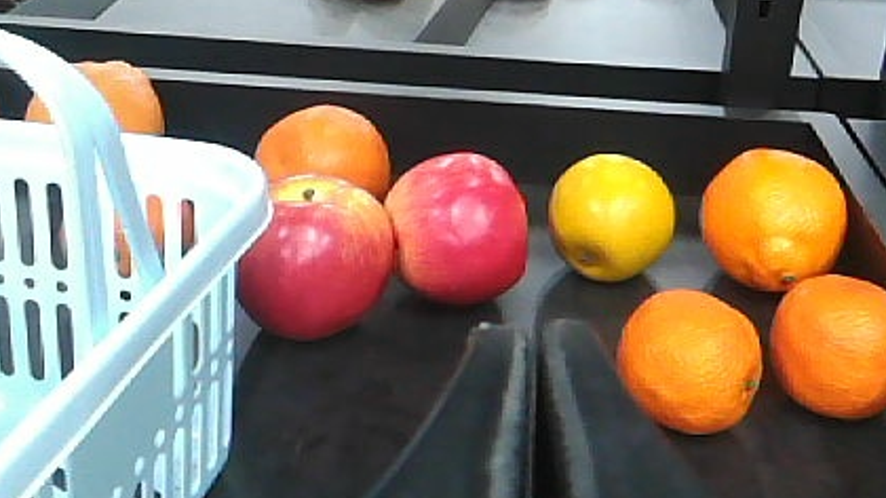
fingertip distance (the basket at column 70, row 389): 232 millimeters
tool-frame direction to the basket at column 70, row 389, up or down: down
